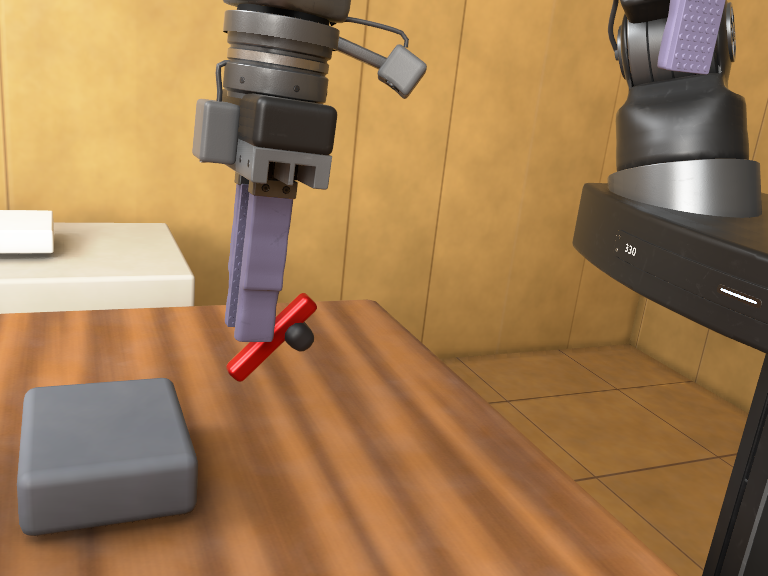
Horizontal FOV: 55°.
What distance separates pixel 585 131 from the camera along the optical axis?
2.578m

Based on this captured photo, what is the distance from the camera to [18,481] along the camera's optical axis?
41.2cm

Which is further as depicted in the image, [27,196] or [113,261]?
[27,196]

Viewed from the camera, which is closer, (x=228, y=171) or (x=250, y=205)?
(x=250, y=205)

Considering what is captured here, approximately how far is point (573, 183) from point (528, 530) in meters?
2.289

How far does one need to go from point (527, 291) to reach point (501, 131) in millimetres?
609

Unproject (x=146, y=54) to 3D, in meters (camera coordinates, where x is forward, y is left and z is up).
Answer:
(1.955, 0.630, 0.620)

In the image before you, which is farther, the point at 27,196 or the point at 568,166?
the point at 568,166

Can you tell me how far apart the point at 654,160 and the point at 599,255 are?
0.375 ft

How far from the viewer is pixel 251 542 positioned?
1.449 feet

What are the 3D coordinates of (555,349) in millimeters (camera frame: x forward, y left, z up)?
(2855, -665, -238)

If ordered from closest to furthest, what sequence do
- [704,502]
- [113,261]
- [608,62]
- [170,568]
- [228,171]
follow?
1. [170,568]
2. [113,261]
3. [704,502]
4. [228,171]
5. [608,62]

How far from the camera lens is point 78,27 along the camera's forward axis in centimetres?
187.3

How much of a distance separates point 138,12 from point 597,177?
162.8 centimetres

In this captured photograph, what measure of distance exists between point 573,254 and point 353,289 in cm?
87.2

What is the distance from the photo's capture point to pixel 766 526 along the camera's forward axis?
3.075ft

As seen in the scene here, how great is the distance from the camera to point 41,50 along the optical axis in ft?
6.096

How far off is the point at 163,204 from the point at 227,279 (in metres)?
0.299

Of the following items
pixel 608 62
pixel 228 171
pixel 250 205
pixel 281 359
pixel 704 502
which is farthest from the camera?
pixel 608 62

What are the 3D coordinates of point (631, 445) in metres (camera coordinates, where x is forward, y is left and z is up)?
(2.182, -0.733, -0.467)

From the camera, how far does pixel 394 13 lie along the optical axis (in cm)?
217.8

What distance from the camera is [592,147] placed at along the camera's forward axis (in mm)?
2612

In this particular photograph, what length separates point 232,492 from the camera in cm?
48.8
